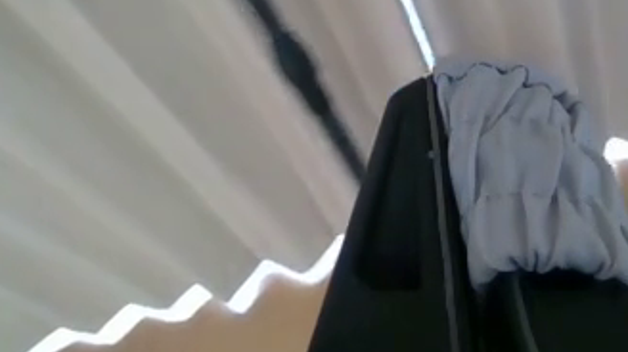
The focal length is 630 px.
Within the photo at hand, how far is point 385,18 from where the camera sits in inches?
33.54

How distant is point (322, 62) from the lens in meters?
0.949

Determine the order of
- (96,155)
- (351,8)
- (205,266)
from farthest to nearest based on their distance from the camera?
(205,266) → (96,155) → (351,8)

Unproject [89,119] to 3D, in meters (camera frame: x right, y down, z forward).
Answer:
(-0.344, -0.091, 1.020)

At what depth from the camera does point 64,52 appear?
0.914 meters

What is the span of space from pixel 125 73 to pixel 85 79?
97 mm

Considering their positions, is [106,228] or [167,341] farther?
[167,341]

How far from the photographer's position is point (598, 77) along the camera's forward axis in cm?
102.3

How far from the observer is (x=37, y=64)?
92.7 centimetres

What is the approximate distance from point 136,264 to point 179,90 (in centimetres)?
51.6

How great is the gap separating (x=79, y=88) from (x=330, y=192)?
44.9 centimetres

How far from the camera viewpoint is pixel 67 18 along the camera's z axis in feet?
2.696

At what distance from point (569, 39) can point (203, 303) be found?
0.991m

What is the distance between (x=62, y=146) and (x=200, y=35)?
0.322m

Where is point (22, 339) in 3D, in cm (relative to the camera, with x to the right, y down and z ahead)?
(-65.0, 36.3, 154.8)

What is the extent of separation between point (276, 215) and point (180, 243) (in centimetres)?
20.4

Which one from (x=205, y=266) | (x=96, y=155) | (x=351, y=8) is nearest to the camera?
(x=351, y=8)

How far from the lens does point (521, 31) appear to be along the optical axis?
3.005ft

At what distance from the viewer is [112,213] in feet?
3.866

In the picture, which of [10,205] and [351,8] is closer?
[351,8]

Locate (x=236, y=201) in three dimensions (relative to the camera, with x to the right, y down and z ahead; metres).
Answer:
(-0.139, 0.043, 1.188)

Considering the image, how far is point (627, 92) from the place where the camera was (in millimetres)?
1052

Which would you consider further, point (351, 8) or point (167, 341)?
point (167, 341)
